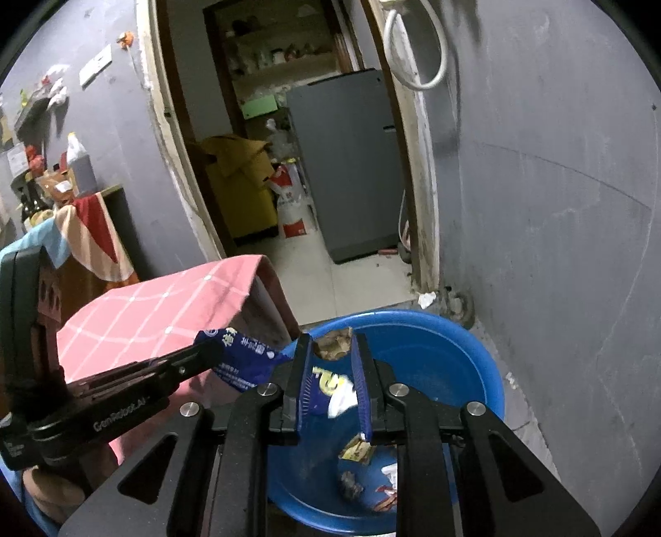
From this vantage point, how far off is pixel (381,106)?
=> approx. 34.6 in
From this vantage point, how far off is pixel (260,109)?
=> approx. 56.8 in
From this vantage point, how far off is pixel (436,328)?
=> approx. 11.0 in
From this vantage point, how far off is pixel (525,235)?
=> approx. 17.2 in
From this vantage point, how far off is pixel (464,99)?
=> approx. 18.6 in
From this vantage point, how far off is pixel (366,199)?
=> approx. 42.6 in
